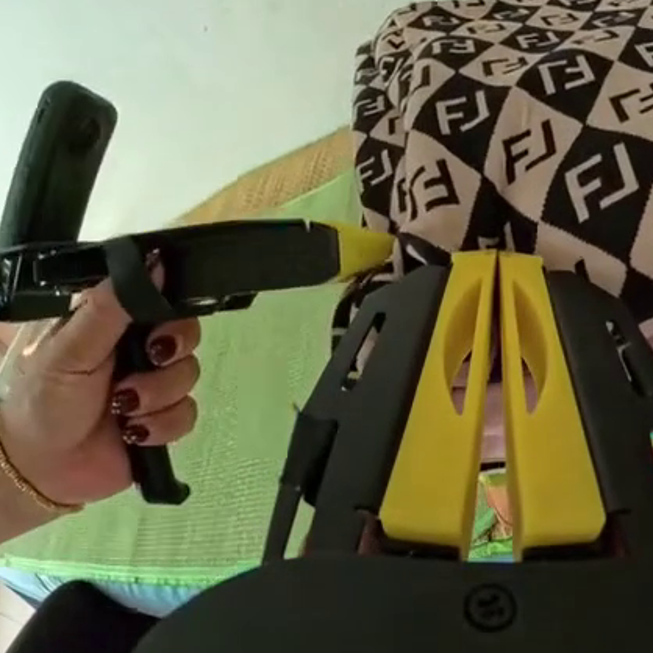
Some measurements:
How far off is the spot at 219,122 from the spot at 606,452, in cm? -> 157.2 cm
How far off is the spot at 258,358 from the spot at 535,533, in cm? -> 79.5 cm
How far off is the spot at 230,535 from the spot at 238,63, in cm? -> 125.7 cm
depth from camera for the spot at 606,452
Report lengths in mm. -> 61 mm
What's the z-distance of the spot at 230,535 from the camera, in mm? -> 626 mm
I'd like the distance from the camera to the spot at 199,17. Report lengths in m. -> 1.149 m
